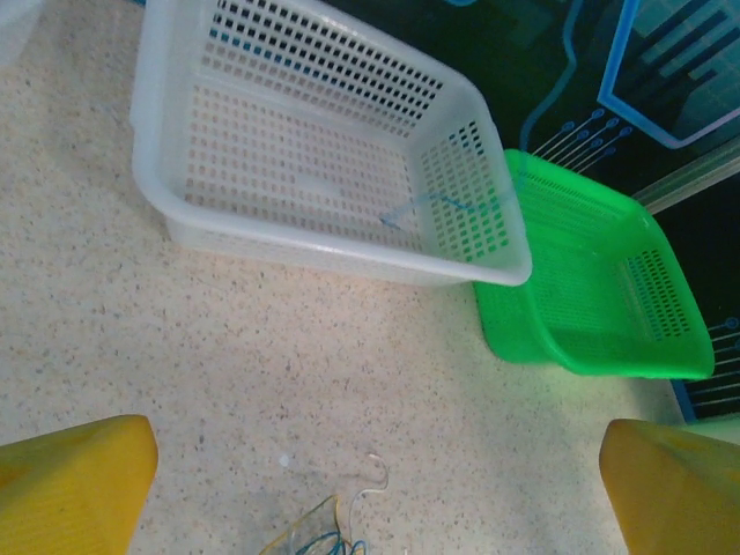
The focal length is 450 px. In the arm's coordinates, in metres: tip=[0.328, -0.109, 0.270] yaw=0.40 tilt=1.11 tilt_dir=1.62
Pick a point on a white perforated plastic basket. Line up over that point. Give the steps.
White perforated plastic basket: at (302, 139)
Where the gripper would land: (147, 504)
Gap right in the picture ≈ 0.066 m
Gap up in the picture ≈ 0.347 m
Picture right, in the arm's axes = (cos(yaw), sin(yaw)) = (cos(0.40), sin(0.40)) = (0.921, 0.389)
Picture up, in the arm's axes = (-sin(yaw), cos(yaw)) = (-0.389, 0.921)
Move = gap right · picture right + gap up · picture up = 0.066 · (0.921, 0.389) + 0.347 · (-0.389, 0.921) = (-0.074, 0.345) m
New position = tip + move = (0.328, -0.109) + (-0.074, 0.345) = (0.254, 0.236) m
Length of the move = √((-0.074)² + 0.345²) = 0.353 m
Lined up before the move (within 0.02 m)? 0.353 ≥ 0.02, so no
